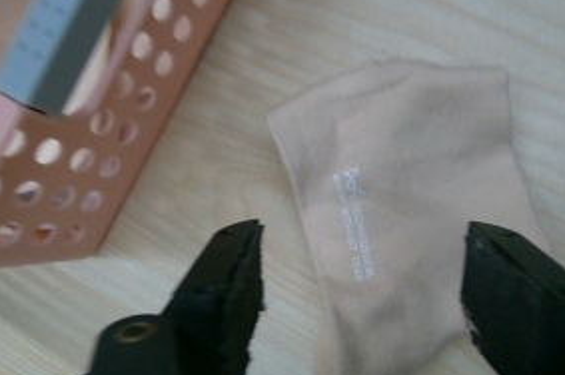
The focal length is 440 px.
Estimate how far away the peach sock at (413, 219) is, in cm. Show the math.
True span ≈ 11.1 cm
Edges: (388, 62), (435, 351)
Span in pixels = √((435 - 388)² + (351 - 62)²) = 293 px
Distance = focal length · true span / span in pixels = 440 · 11.1 / 293 = 16.7 cm
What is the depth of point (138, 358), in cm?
6.3
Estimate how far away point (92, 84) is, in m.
0.139
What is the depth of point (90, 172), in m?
0.157
